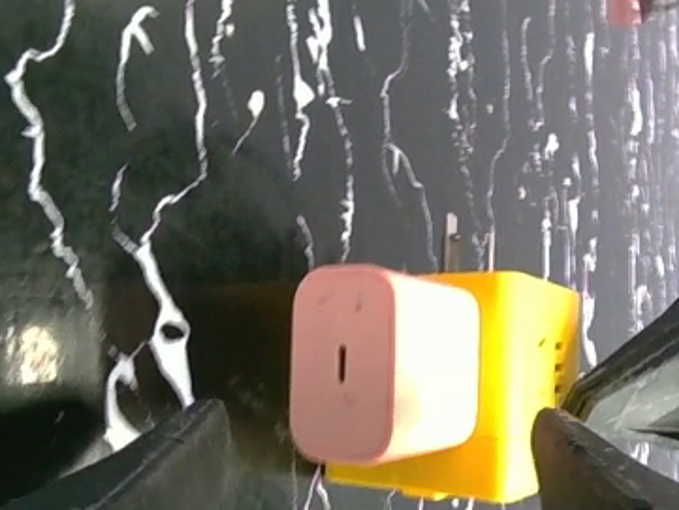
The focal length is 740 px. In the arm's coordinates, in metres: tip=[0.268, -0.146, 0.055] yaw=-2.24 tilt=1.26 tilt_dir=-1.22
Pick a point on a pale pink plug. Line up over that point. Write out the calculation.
Pale pink plug: pixel (384, 339)
Where the gripper would land: (354, 430)
Offset right in the picture: about 0.003 m
Offset up in the picture: about 0.019 m
Picture right, in the arm's axes = (cos(yaw), sin(yaw)) = (cos(-2.24), sin(-2.24)) = (-0.620, -0.784)
Picture up, in the arm's axes = (-sin(yaw), cos(yaw)) = (0.784, -0.620)
Move = offset right * picture right + offset up * picture up = 0.003 * (-0.620, -0.784) + 0.019 * (0.784, -0.620) = (0.013, -0.014) m
New position = tip + move = (0.268, -0.146) + (0.013, -0.014) = (0.281, -0.160) m
Length of the move = sqrt(0.013^2 + (-0.014)^2) = 0.019 m
Already lined up (within 0.02 m)? 0.019 < 0.02, so yes
